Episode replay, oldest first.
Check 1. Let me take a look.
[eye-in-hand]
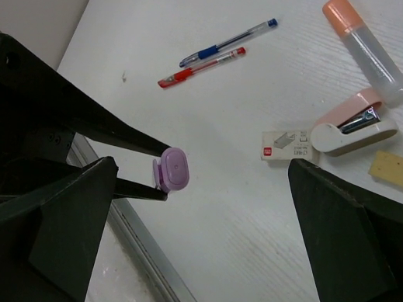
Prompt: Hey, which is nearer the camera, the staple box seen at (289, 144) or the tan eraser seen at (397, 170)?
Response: The tan eraser

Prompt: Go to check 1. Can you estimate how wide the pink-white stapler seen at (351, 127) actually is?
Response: 38 mm

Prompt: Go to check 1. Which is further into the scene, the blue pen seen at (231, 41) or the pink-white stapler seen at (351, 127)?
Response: The blue pen

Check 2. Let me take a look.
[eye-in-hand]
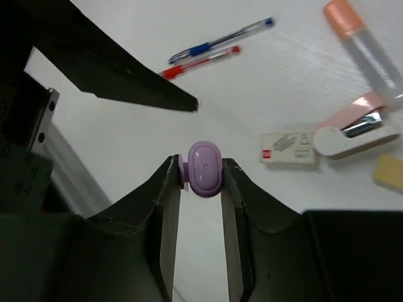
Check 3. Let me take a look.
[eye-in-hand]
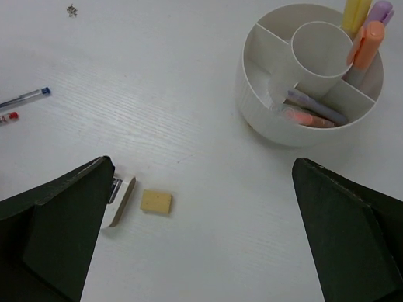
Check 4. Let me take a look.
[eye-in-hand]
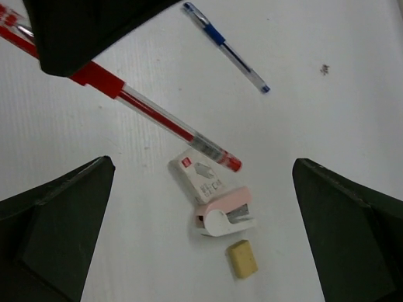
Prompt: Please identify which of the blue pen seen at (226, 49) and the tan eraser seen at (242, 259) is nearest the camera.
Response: The tan eraser

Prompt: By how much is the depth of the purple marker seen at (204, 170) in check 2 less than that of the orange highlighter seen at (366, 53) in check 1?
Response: 144 mm

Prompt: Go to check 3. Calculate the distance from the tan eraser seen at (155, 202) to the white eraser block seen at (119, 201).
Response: 39 mm

